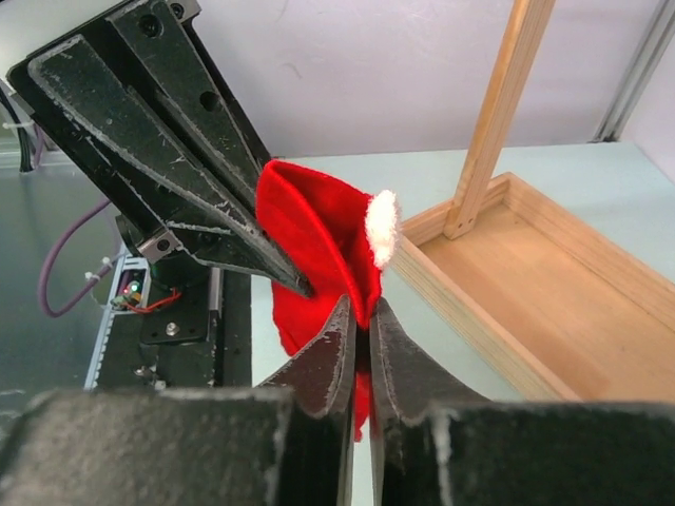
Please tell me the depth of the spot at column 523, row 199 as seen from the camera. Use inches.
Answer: 25.4 inches
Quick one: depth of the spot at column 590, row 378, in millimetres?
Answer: 483 millimetres
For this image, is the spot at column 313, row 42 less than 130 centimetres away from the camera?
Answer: Yes
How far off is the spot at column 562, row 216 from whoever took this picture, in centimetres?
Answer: 60.2 centimetres
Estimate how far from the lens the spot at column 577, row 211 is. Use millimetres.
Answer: 681 millimetres
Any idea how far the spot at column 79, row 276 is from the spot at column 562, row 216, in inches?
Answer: 24.8 inches
